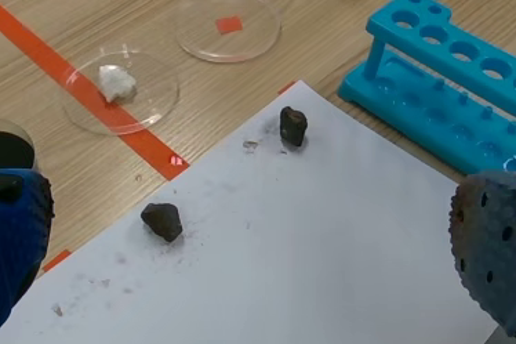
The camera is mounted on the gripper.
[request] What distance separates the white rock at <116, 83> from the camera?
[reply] About 415 mm
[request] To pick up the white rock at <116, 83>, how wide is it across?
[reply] About 27 mm
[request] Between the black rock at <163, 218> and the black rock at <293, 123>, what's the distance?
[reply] About 115 mm
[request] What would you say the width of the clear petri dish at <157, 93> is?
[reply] About 89 mm
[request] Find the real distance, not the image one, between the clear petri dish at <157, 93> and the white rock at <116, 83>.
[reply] About 33 mm
